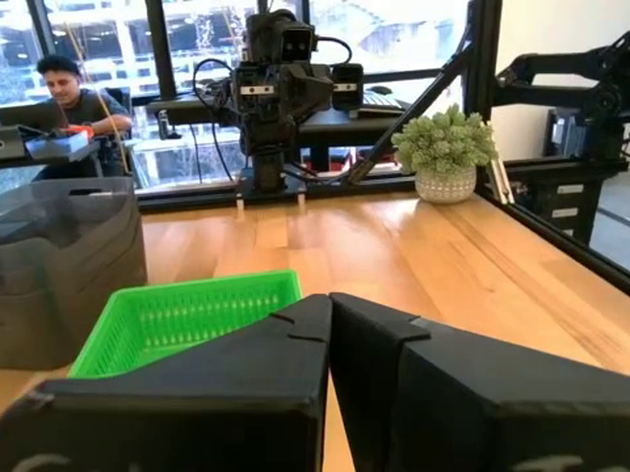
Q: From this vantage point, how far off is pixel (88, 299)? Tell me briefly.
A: Pixel (88, 299) has a depth from the camera of 0.384 metres.
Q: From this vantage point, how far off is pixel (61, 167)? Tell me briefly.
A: Pixel (61, 167) has a depth from the camera of 1.785 metres.
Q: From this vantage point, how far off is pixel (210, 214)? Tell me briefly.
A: Pixel (210, 214) has a depth from the camera of 0.717 metres.
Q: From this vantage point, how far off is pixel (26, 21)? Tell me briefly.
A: Pixel (26, 21) has a depth from the camera of 2.472 metres.
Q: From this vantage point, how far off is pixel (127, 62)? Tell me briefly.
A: Pixel (127, 62) has a depth from the camera of 2.624 metres.
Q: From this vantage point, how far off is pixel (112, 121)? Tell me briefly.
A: Pixel (112, 121) has a depth from the camera of 2.078 metres.
